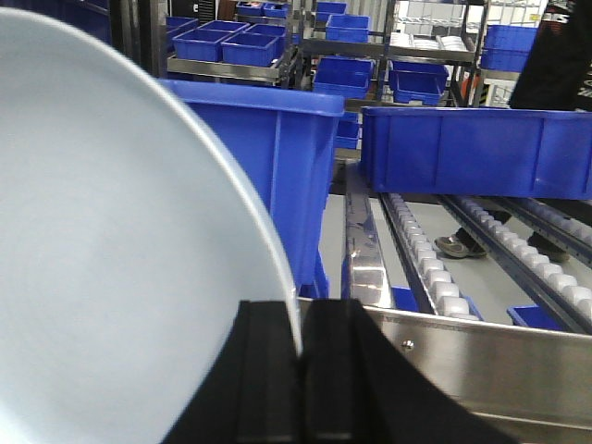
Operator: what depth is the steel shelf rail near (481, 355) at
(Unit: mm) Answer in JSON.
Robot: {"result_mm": 335}
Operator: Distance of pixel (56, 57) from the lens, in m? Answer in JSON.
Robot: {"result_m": 0.138}
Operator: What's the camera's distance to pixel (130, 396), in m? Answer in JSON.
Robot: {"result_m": 0.163}
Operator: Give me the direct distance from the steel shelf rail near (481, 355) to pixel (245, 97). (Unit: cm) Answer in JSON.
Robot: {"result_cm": 25.1}
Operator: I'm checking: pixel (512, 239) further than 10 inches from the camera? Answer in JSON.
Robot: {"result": true}
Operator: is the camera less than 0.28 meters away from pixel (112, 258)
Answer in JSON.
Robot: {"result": true}
